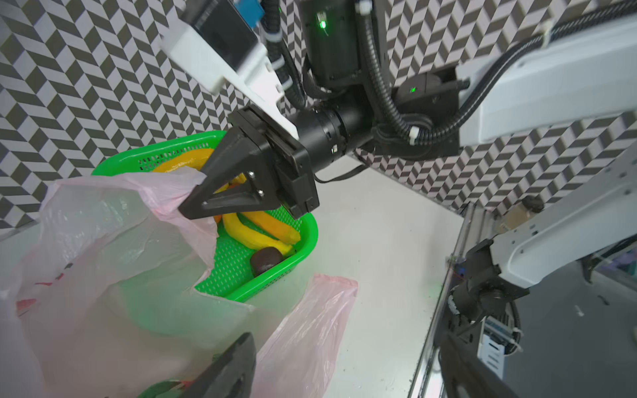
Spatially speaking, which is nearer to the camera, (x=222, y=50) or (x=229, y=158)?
(x=222, y=50)

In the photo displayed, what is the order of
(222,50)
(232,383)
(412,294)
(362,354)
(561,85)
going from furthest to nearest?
(412,294) → (362,354) → (561,85) → (222,50) → (232,383)

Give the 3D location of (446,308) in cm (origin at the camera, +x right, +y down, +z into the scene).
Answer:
(20.8, 16.7, 42.6)

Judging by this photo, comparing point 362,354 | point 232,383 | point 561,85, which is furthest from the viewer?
point 362,354

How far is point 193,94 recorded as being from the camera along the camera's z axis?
0.573 m

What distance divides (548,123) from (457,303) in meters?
0.326

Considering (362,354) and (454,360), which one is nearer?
(454,360)

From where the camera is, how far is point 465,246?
533 mm

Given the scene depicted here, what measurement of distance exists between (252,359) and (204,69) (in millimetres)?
147

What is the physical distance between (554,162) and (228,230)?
0.693m

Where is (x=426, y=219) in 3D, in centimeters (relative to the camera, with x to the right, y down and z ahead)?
(23.2, 1.2, 57.9)

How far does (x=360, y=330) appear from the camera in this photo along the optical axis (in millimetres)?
387

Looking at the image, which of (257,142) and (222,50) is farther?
(257,142)

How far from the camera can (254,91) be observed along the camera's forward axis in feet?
0.506

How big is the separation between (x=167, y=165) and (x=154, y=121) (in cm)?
20.0

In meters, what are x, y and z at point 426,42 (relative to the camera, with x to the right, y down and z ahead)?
(0.189, -0.341, 0.475)

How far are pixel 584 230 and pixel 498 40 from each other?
36.0 cm

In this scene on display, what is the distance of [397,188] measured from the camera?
63.4cm

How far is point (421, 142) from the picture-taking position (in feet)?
0.578

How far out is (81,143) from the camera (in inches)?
17.54

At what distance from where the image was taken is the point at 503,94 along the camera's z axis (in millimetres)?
164

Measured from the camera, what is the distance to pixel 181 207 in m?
0.173

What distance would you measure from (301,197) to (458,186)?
56.0 cm
